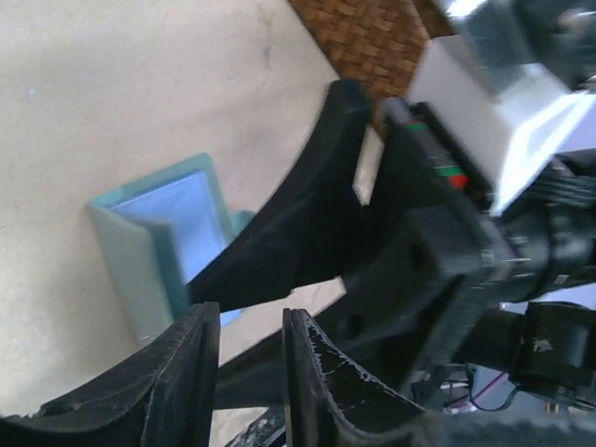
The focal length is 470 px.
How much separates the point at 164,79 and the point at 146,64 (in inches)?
0.51

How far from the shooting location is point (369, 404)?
2.90 inches

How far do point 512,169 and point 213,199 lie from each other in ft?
0.607

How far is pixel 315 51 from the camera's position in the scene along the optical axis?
0.341m

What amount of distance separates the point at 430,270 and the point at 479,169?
1.44 inches

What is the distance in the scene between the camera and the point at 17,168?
207 mm

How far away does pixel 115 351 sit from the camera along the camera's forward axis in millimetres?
246

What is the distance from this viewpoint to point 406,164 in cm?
15.5

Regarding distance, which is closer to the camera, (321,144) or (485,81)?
(485,81)

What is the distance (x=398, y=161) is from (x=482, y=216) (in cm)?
3.7

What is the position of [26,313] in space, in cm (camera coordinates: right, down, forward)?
(-12.9, 4.3, 21.3)

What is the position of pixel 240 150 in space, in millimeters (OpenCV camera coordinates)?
(-37, -46, 299)

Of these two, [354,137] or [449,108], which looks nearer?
[449,108]

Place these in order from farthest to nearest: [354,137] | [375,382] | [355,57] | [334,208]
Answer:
[355,57]
[334,208]
[354,137]
[375,382]

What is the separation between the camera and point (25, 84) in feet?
0.680

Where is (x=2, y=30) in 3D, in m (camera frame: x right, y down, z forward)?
(-0.129, -0.084, 0.199)

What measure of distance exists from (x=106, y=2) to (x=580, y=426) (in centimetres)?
26.1

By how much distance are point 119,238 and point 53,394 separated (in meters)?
0.086

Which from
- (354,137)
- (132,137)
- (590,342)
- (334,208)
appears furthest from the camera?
(590,342)

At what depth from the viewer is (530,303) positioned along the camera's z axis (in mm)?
457

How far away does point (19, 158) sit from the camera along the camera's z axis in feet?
0.679

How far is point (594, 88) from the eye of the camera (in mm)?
122

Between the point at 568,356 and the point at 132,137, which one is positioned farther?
the point at 568,356
